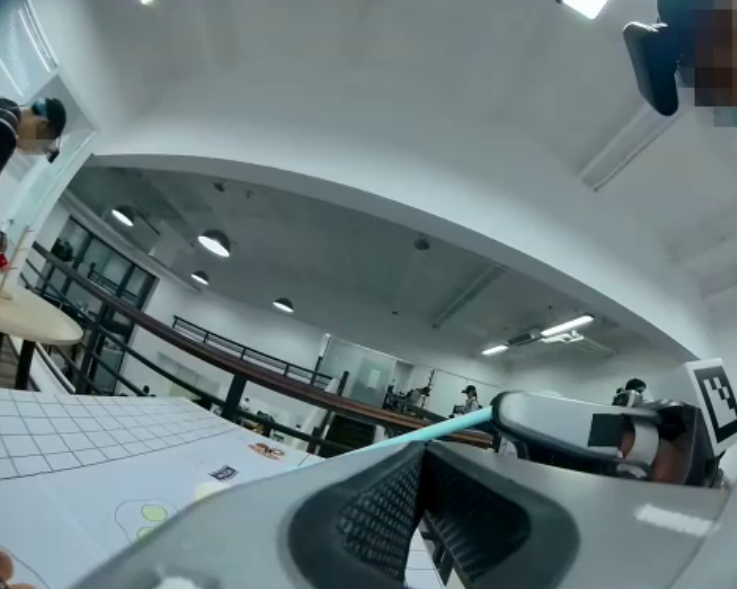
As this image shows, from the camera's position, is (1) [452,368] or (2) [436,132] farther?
(1) [452,368]

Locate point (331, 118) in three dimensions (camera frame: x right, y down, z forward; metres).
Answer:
(-0.352, -1.450, 1.795)

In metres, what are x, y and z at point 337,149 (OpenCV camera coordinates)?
(-0.245, -1.032, 1.620)

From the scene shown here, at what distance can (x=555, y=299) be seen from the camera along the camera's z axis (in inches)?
129.18

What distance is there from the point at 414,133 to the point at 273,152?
106.6 centimetres

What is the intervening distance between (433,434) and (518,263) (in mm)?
1633

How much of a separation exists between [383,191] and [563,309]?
401.0 cm

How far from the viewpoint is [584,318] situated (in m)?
2.65

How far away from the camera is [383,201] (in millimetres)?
1457

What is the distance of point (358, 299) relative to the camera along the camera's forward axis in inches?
224.19

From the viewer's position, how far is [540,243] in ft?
4.44

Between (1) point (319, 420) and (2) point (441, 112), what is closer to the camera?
(2) point (441, 112)

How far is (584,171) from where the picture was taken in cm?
154.9

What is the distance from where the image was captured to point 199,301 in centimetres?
601.3

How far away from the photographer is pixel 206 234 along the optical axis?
306.3cm

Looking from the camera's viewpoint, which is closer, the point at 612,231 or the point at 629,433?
the point at 629,433

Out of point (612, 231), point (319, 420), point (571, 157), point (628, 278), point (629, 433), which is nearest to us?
point (629, 433)

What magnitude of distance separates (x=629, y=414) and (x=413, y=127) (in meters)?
2.25

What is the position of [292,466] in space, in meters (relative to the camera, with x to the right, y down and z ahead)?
(-0.271, 0.541, 0.653)

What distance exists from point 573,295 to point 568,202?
2.792 feet

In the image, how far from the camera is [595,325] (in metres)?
2.89

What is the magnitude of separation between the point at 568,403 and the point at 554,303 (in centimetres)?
453.0

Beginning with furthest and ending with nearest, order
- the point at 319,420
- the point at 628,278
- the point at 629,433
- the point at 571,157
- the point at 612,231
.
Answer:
the point at 319,420, the point at 571,157, the point at 612,231, the point at 628,278, the point at 629,433
